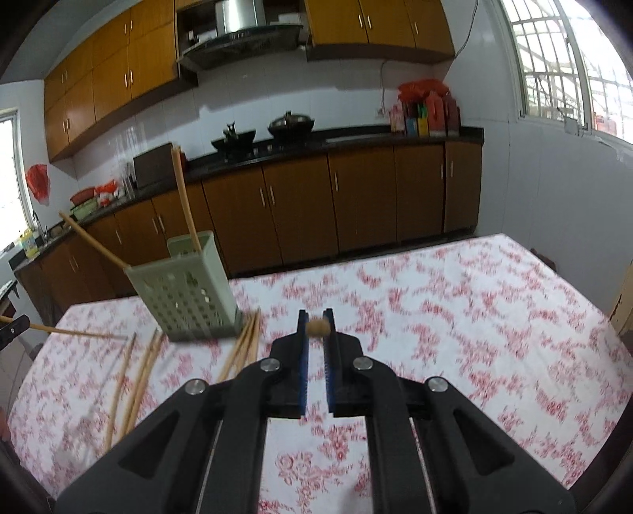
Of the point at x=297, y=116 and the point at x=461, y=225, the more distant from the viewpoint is the point at x=461, y=225.
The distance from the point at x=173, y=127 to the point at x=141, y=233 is 92 centimetres.
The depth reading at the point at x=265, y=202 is 140 centimetres.
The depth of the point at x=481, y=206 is 155 centimetres.
